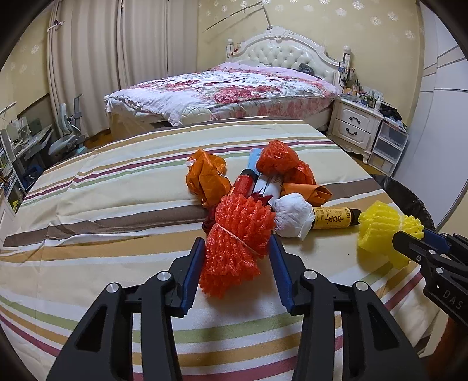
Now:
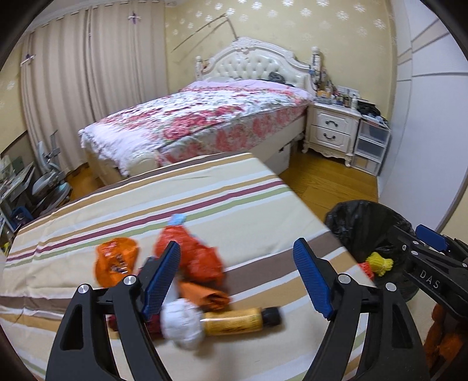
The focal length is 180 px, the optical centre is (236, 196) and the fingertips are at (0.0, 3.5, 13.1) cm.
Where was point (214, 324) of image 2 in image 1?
[321, 213]
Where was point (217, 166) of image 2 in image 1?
[279, 123]
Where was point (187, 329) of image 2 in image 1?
[306, 213]
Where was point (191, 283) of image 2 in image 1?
[296, 183]
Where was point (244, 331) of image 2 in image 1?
[339, 223]
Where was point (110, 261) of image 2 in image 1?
[212, 165]
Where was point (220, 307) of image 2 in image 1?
[323, 201]
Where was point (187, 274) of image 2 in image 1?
[287, 180]
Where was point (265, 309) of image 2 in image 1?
[350, 209]
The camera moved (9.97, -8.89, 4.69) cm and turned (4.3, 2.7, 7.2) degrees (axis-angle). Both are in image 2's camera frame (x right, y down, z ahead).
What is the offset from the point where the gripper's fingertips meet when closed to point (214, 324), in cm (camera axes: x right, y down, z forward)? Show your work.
Same point in image 1: (321, 213)
Lens distortion: too large to triangulate
Estimated depth ≈ 12.3 cm
Right of the camera ≈ -1.8 cm
Down from the camera ≈ 10.8 cm
Offset = (right, down, depth) − fingertips = (-1.8, 10.8, 12.3) − (0.0, 3.5, 13.1) = (-1.8, 7.3, -0.8) cm
Would the fingertips close on that exact spot? no
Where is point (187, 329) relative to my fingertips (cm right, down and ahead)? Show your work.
Same point in image 1: (306, 213)
Lens distortion: too large to triangulate
Estimated depth ≈ 11.3 cm
Right of the camera ≈ -4.0 cm
Down from the camera ≈ 10.8 cm
Offset = (right, down, depth) − fingertips = (-4.0, 10.8, 11.3) − (0.0, 3.5, 13.1) = (-4.0, 7.3, -1.8) cm
Would the fingertips close on that exact spot? no
